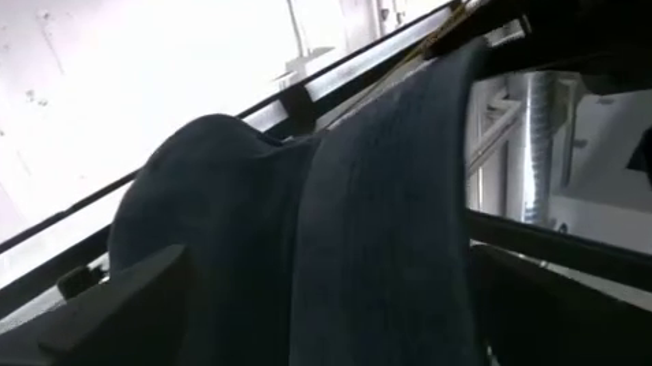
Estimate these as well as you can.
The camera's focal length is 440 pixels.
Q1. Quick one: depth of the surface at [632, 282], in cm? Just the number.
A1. 54.0

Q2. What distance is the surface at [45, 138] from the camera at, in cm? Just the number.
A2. 174.9

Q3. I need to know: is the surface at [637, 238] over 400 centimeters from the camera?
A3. Yes.

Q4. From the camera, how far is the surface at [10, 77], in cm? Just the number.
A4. 162.6

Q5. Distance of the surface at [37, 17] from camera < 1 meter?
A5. No.

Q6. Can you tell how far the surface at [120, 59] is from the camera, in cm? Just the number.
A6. 193.9

